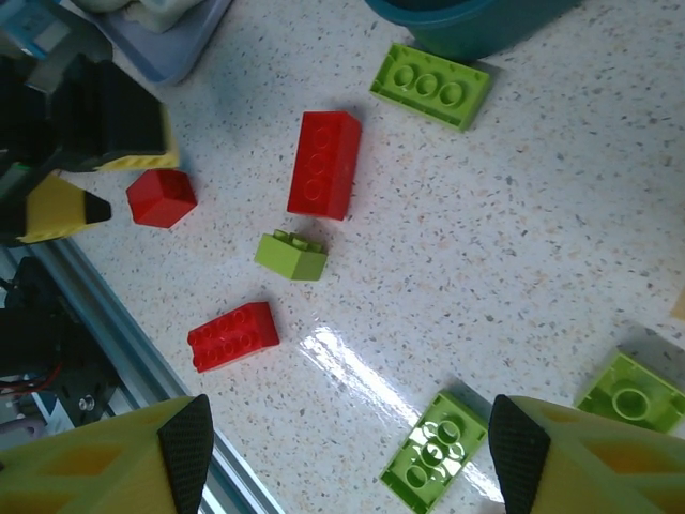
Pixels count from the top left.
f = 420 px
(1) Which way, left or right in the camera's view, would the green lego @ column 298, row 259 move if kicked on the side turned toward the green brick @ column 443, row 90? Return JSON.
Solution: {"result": "left"}
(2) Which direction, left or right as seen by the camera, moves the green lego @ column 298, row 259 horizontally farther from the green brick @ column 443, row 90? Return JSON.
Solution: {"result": "left"}
